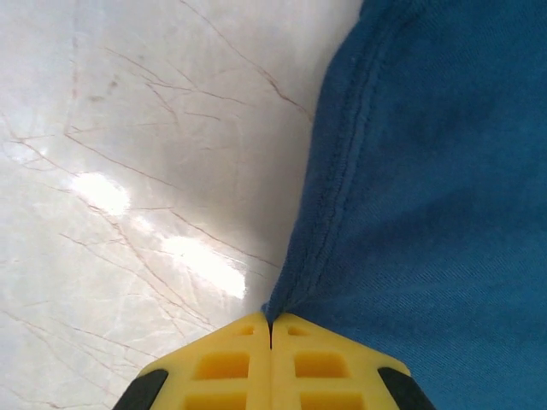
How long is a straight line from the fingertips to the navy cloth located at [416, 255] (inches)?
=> The navy cloth is 2.4 inches away.
